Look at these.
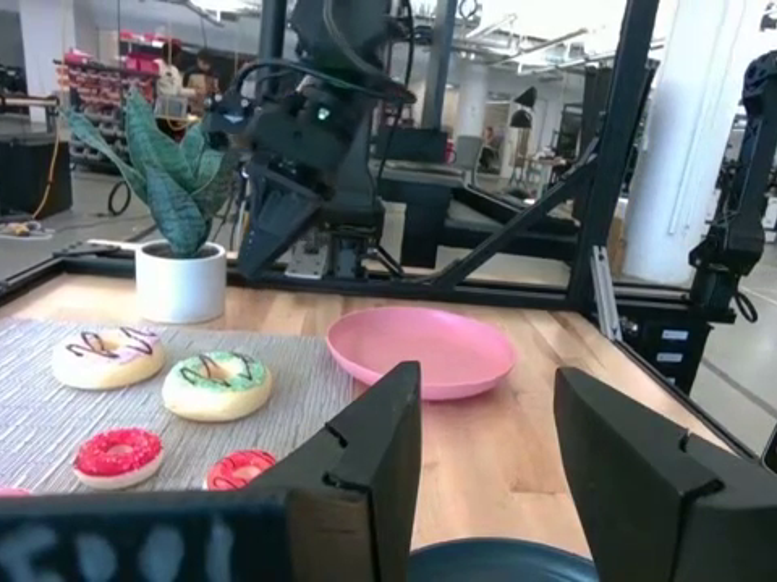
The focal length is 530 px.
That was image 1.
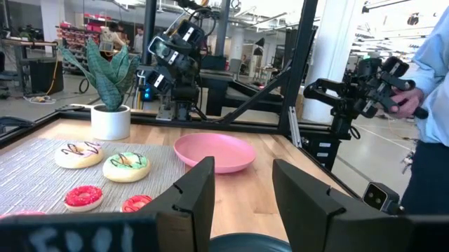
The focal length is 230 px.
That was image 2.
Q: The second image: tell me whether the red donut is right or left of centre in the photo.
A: Left.
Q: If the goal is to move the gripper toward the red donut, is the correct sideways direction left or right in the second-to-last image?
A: Left.
